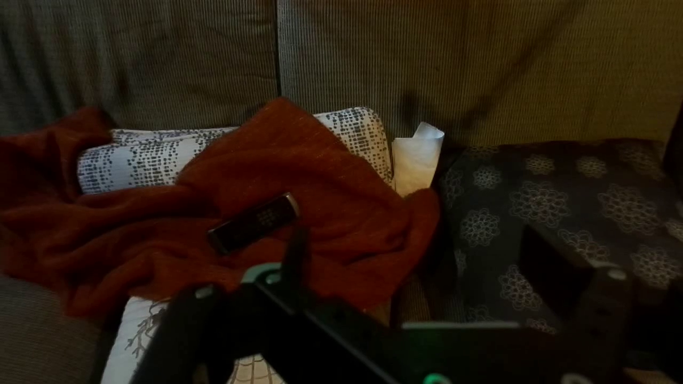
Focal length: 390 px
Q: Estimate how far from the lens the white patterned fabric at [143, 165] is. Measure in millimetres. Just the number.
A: 681
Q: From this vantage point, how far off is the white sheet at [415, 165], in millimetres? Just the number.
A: 806
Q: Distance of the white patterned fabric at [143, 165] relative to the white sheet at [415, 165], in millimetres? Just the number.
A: 512
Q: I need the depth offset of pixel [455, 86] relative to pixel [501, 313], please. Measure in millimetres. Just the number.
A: 127
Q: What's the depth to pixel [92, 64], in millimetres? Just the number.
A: 762
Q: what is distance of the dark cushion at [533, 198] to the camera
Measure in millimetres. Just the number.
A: 707
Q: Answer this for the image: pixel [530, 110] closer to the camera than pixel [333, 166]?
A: no
